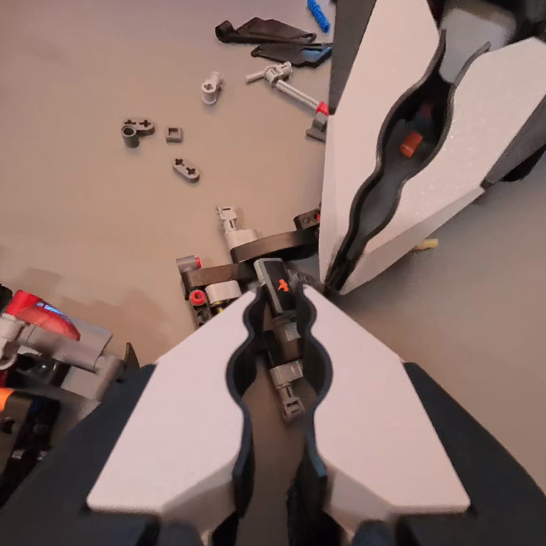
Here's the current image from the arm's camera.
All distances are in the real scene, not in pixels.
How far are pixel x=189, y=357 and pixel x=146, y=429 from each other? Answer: 1.0 inches
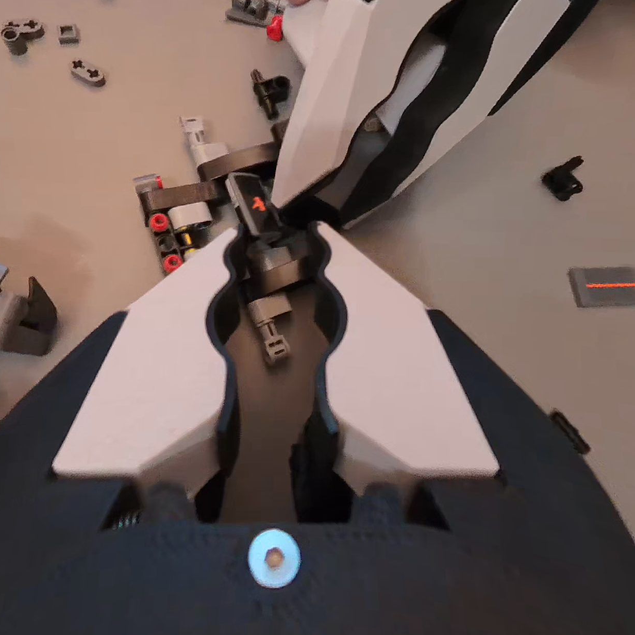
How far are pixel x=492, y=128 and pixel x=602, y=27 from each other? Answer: 4.2 inches
